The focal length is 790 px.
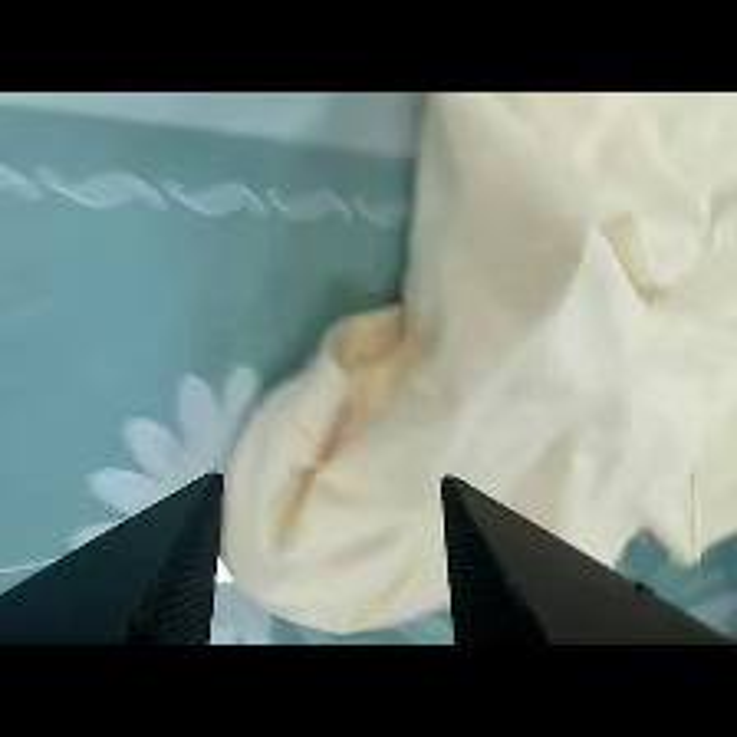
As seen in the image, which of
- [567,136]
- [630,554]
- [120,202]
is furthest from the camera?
[630,554]

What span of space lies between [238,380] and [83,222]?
0.076 metres

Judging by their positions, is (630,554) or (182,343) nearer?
(182,343)

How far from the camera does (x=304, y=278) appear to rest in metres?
0.276

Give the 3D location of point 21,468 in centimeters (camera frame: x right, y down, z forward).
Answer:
(-9.7, 2.6, 23.7)

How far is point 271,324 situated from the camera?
0.274 m

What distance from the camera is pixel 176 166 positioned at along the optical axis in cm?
23.4

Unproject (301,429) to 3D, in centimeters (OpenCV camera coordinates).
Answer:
(-1.6, 1.8, 29.1)

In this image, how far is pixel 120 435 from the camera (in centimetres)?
25.3

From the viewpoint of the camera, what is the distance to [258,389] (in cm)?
28.0

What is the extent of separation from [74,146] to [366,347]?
12.8 centimetres

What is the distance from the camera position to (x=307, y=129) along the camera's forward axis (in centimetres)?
25.6

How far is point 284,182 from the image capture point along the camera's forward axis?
0.845 ft

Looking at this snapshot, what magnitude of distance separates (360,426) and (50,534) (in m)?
0.115

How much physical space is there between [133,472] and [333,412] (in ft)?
0.252

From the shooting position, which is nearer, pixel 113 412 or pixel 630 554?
pixel 113 412

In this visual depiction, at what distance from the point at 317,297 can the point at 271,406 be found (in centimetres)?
4.2

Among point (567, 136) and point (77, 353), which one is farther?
point (567, 136)

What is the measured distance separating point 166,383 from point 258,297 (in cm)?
4.2

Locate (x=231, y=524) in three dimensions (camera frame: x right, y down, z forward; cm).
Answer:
(-4.0, 5.2, 28.4)

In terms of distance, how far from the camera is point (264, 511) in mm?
290

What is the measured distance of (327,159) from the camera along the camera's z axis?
26.5 centimetres

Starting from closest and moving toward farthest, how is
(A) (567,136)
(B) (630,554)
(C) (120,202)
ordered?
(C) (120,202)
(A) (567,136)
(B) (630,554)
